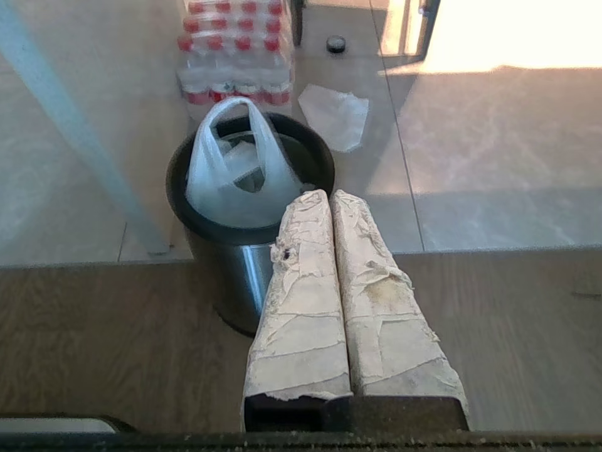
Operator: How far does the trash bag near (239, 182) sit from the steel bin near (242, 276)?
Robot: 124 mm
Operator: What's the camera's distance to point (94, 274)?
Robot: 799 mm
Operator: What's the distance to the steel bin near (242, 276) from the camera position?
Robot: 525 mm
